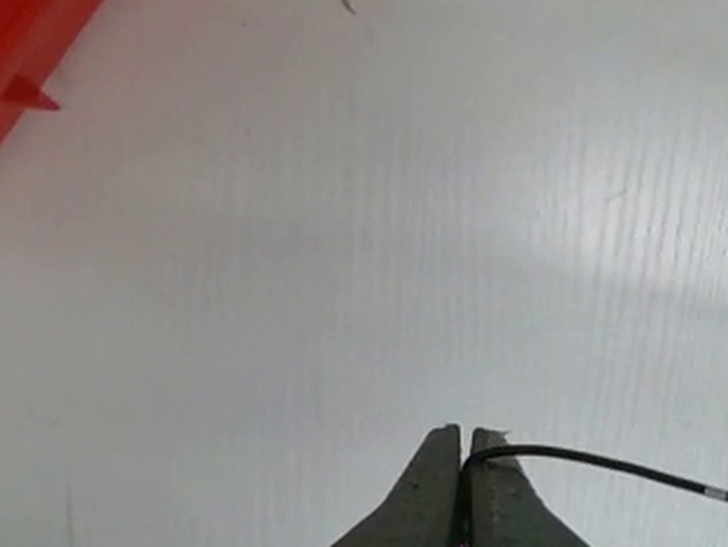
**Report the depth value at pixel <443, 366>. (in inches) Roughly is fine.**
~12 in.

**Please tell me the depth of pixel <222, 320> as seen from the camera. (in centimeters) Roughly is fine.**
~31 cm.

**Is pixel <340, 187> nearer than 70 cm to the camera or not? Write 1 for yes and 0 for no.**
1

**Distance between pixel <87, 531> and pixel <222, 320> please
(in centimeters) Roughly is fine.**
~9 cm.

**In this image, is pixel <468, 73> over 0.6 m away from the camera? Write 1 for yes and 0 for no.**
0

